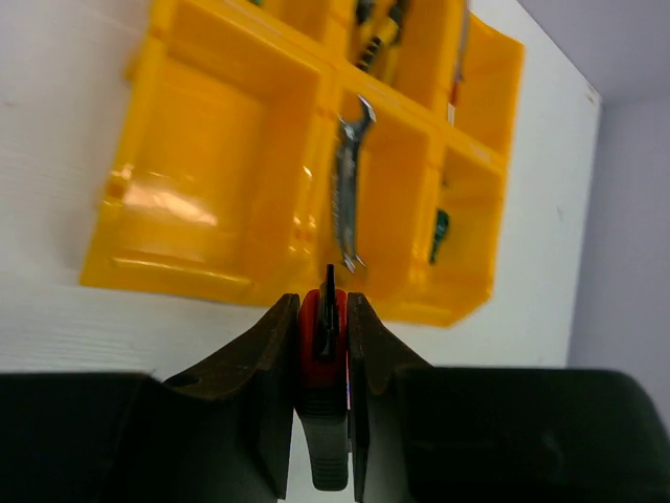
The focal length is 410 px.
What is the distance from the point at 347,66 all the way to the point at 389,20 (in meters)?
0.112

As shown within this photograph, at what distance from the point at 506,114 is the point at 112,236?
396 millimetres

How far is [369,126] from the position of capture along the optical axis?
312mm

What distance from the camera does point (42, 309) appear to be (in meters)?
0.253

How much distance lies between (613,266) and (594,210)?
0.381 feet

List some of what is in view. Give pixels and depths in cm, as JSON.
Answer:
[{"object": "red-black utility knife", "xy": [322, 351], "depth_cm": 12.1}, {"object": "silver wrench", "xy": [345, 189], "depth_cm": 33.7}]

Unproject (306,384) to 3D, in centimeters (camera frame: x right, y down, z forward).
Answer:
(-0.9, 3.7, 12.0)

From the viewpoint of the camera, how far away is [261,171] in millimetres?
322

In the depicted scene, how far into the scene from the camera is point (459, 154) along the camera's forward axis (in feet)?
1.261

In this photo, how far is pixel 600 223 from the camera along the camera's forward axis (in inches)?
30.14

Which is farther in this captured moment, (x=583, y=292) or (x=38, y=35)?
(x=583, y=292)

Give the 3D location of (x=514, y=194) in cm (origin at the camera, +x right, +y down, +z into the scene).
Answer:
(25.4, -9.0, 58.6)

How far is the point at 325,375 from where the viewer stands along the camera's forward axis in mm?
120

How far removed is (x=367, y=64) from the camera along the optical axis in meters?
0.357

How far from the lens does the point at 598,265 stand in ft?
2.473

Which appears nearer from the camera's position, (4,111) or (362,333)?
(362,333)

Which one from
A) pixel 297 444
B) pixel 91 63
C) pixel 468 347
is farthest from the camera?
pixel 468 347

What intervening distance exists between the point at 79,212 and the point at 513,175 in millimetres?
534
